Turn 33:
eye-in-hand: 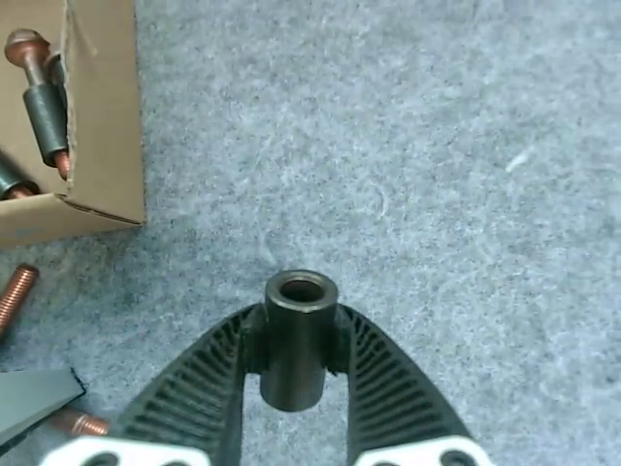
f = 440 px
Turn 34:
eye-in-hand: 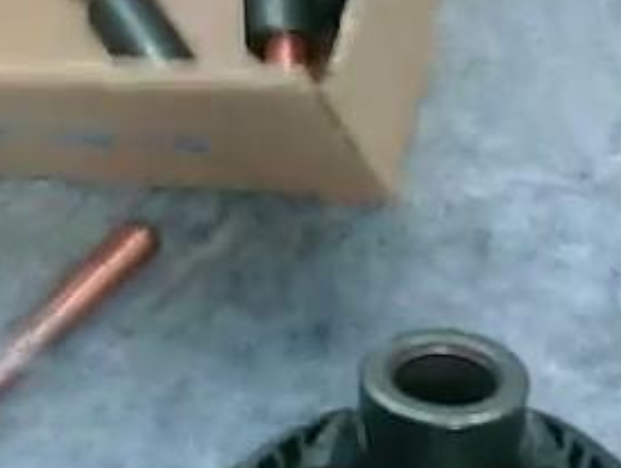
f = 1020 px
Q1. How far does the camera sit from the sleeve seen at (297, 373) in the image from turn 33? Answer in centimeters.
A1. About 11.1 cm

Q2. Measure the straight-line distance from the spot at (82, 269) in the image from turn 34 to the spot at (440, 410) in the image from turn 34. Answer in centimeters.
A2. About 15.9 cm

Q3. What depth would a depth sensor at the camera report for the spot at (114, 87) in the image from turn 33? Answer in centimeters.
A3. About 18.4 cm

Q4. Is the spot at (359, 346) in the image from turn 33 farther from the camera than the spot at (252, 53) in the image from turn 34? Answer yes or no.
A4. No

